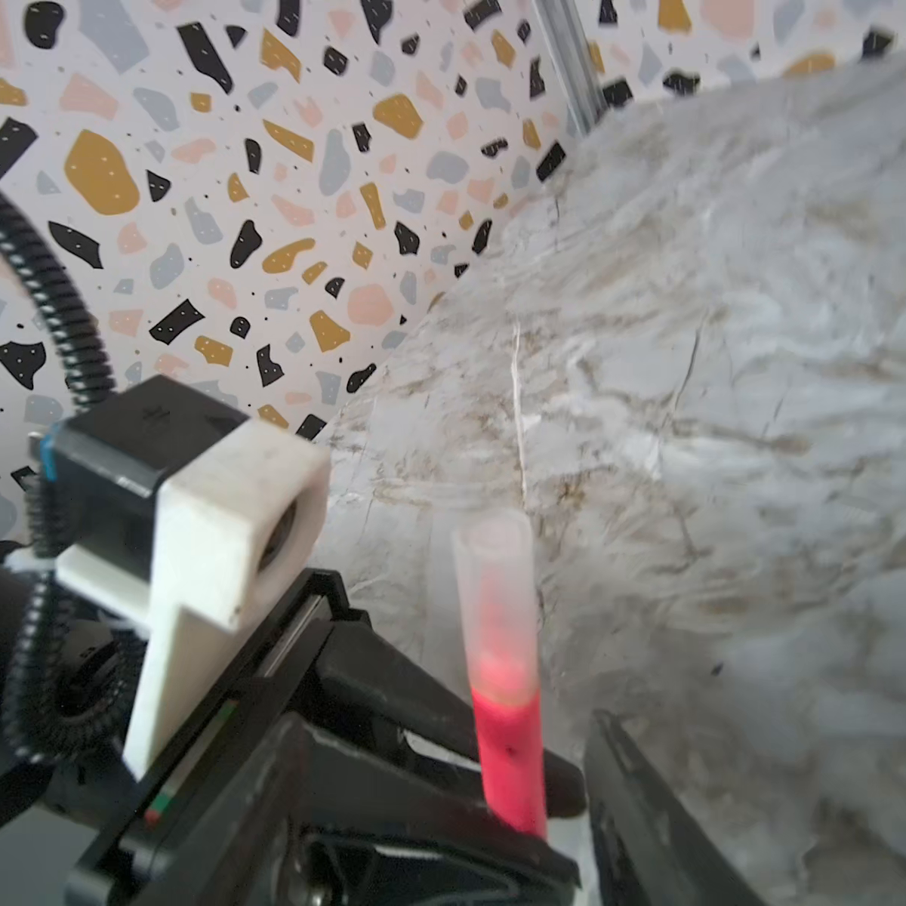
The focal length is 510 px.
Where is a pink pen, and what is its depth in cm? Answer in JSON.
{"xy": [494, 536], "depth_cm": 9.2}
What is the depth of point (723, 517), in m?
0.284
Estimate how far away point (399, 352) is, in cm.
60.1
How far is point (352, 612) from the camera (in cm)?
19.0
